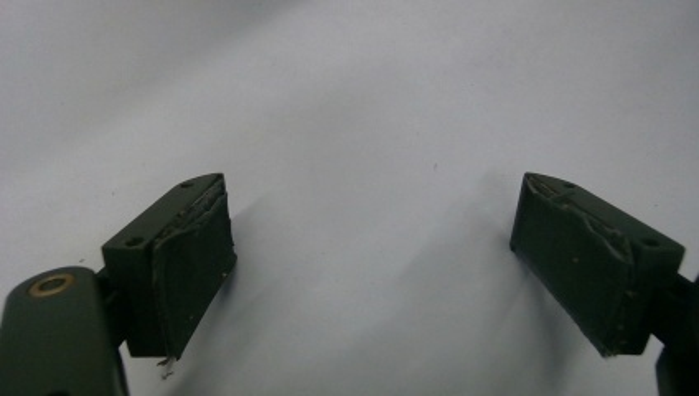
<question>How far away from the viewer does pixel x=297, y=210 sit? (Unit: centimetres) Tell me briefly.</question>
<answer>Looking through the camera, pixel x=297, y=210 is about 10.7 centimetres away.</answer>
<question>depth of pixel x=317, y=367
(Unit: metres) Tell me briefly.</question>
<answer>The estimated depth of pixel x=317, y=367 from the camera is 0.089 metres.</answer>
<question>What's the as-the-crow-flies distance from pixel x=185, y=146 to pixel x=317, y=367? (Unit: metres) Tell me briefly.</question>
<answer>Pixel x=185, y=146 and pixel x=317, y=367 sit about 0.080 metres from each other.</answer>
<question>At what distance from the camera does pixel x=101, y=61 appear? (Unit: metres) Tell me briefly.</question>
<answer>Pixel x=101, y=61 lies at roughly 0.133 metres from the camera.</answer>
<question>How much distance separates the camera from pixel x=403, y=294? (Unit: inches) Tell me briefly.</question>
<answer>Measured from the camera, pixel x=403, y=294 is 3.8 inches away.</answer>
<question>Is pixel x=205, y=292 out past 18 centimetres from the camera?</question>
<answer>no</answer>
